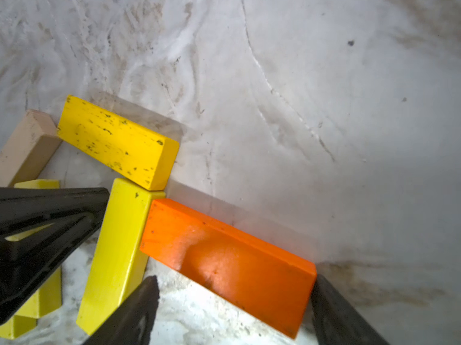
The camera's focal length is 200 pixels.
### Along the gripper's pointing direction, how far is the fingertip plane from the beige block @ (24, 148)? (in centimetres)
8.2 cm

### How far left/right must the TCP travel to sit in line with the orange block @ (228, 261)? (in centimetres)
left by 0.4 cm

### what's the side-to-side gap from the fingers to the beige block @ (24, 148)
(in centimetres)
left by 16.2 cm

### Along the approach direction, how far must the gripper still advance to reach the orange block @ (228, 261)? (in centimetres)
0.7 cm

